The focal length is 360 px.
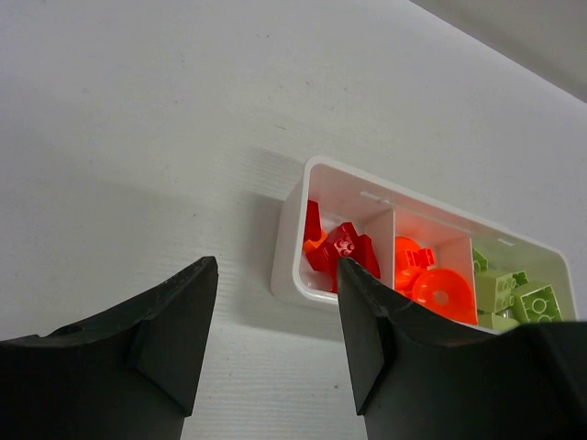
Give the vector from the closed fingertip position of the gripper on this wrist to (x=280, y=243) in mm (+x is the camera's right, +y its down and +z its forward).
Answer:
(-6, -3, 112)

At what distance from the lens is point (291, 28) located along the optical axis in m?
0.363

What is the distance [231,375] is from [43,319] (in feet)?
0.378

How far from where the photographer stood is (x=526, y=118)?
51.9cm

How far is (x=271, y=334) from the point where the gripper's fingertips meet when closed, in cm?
12.3

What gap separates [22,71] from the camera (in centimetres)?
23.7

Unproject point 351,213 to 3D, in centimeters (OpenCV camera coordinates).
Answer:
(4.6, -1.0, 29.8)

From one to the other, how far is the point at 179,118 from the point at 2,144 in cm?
11.2

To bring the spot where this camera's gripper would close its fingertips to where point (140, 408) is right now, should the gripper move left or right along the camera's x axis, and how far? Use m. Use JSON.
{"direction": "left", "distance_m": 0.027}

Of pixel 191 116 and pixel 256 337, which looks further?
pixel 191 116

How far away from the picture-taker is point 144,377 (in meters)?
0.077

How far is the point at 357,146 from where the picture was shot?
1.150ft

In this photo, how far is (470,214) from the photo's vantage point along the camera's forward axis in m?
0.295

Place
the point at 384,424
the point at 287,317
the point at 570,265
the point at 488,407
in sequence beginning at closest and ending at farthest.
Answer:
the point at 488,407
the point at 384,424
the point at 287,317
the point at 570,265

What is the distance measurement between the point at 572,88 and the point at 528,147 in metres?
0.254

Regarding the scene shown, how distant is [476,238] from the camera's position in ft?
1.053

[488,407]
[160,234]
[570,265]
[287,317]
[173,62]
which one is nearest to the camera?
[488,407]

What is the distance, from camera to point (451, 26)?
1.666ft

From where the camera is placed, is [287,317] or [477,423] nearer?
[477,423]

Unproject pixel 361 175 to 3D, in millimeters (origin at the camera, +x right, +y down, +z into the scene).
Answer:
(47, -35, 255)

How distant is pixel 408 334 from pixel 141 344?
0.055m

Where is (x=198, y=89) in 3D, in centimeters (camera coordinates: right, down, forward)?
(-8.0, -11.1, 29.2)

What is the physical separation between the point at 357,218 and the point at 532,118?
40.5cm

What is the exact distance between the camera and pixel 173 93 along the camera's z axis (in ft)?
0.922

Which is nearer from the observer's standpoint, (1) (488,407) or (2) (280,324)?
(1) (488,407)

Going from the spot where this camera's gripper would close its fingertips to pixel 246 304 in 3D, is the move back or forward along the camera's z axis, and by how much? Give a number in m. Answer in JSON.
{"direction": "forward", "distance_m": 0.104}

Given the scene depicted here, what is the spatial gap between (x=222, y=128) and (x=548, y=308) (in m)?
0.328
